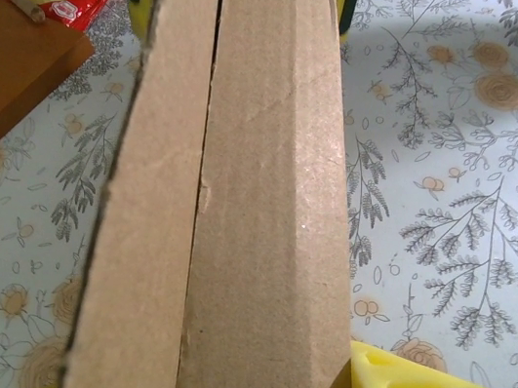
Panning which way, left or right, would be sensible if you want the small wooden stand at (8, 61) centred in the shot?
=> Left.
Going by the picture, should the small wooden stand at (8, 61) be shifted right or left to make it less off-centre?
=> Right.
